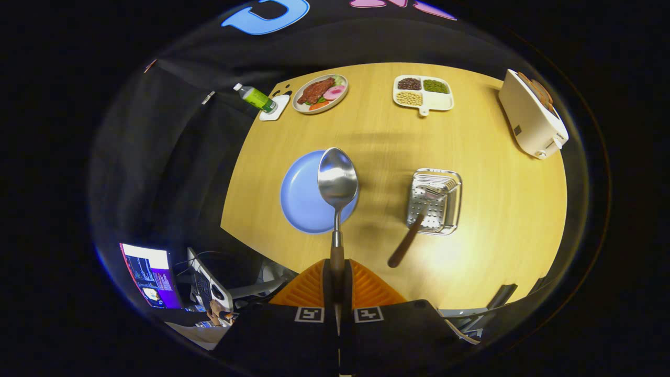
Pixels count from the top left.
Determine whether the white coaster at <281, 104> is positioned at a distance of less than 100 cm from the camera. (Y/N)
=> Y
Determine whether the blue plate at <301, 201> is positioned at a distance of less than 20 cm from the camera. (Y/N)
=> N
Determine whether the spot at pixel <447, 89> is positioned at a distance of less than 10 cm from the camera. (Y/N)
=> N
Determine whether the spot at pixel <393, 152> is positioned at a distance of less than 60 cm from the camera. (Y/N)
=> Y
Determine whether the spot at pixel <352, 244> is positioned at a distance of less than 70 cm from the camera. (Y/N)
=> Y
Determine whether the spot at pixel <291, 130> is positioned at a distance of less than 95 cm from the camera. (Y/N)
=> Y
